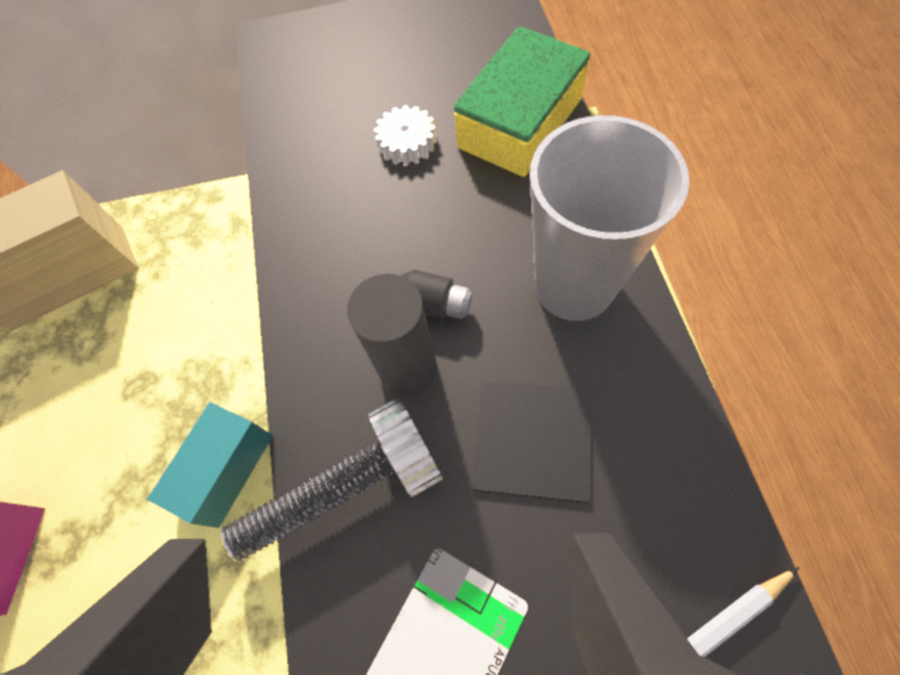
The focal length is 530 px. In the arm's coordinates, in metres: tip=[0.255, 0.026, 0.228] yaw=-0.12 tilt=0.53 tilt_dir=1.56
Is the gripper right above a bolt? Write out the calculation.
Bolt: pixel (338, 484)
Going straight down, the gripper lands at: (443, 577)
Offset right in the image ≈ -0.050 m
Offset up in the image ≈ 0.043 m
Image right, in the arm's axes = (cos(yaw), sin(yaw)) = (cos(-0.12), sin(-0.12)) = (0.993, -0.120)
Image up, in the arm's axes = (-sin(yaw), cos(yaw)) = (0.120, 0.993)
Move = offset right × image right + offset up × image up = -0.050 × (0.993, -0.120) + 0.043 × (0.120, 0.993) = (-0.044, 0.049) m
New position = tip + move = (0.255, 0.026) + (-0.044, 0.049) = (0.211, 0.075) m
Distance to move = √((-0.044)² + 0.049²) = 0.066 m
Lined up (within 0.02 m)? 0.066 ≥ 0.02, so no
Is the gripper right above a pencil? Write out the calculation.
Pencil: pixel (738, 613)
Going straight down, the gripper lands at: (443, 577)
Offset right in the image ≈ 0.140 m
Offset up in the image ≈ -0.016 m
Image right, in the arm's axes = (cos(yaw), sin(yaw)) = (cos(-0.12), sin(-0.12)) = (0.993, -0.120)
Image up, in the arm's axes = (-sin(yaw), cos(yaw)) = (0.120, 0.993)
Move = offset right × image right + offset up × image up = 0.140 × (0.993, -0.120) + (-0.016) × (0.120, 0.993) = (0.137, -0.033) m
New position = tip + move = (0.255, 0.026) + (0.137, -0.033) = (0.392, -0.007) m
Distance to move = √(0.137² + (-0.033)²) = 0.141 m
Lined up (within 0.02 m)? 0.141 ≥ 0.02, so no
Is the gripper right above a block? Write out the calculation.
Block: pixel (210, 467)
Going straight down, the gripper lands at: (443, 577)
Offset right in the image ≈ -0.116 m
Offset up in the image ≈ 0.052 m
Image right, in the arm's axes = (cos(yaw), sin(yaw)) = (cos(-0.12), sin(-0.12)) = (0.993, -0.120)
Image up, in the arm's axes = (-sin(yaw), cos(yaw)) = (0.120, 0.993)
Move = offset right × image right + offset up × image up = -0.116 × (0.993, -0.120) + 0.052 × (0.120, 0.993) = (-0.109, 0.066) m
New position = tip + move = (0.255, 0.026) + (-0.109, 0.066) = (0.146, 0.092) m
Distance to move = √((-0.109)² + 0.066²) = 0.127 m
Lined up (within 0.02 m)? 0.127 ≥ 0.02, so no
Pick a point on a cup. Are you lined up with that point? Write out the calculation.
Cup: pixel (601, 196)
Going straight down, the gripper lands at: (443, 577)
Offset right in the image ≈ 0.093 m
Offset up in the image ≈ 0.192 m
Image right, in the arm's axes = (cos(yaw), sin(yaw)) = (cos(-0.12), sin(-0.12)) = (0.993, -0.120)
Image up, in the arm's axes = (-sin(yaw), cos(yaw)) = (0.120, 0.993)
Move = offset right × image right + offset up × image up = 0.093 × (0.993, -0.120) + 0.192 × (0.120, 0.993) = (0.115, 0.179) m
New position = tip + move = (0.255, 0.026) + (0.115, 0.179) = (0.370, 0.205) m
Distance to move = √(0.115² + 0.179²) = 0.213 m
Lined up (within 0.02 m)? 0.213 ≥ 0.02, so no
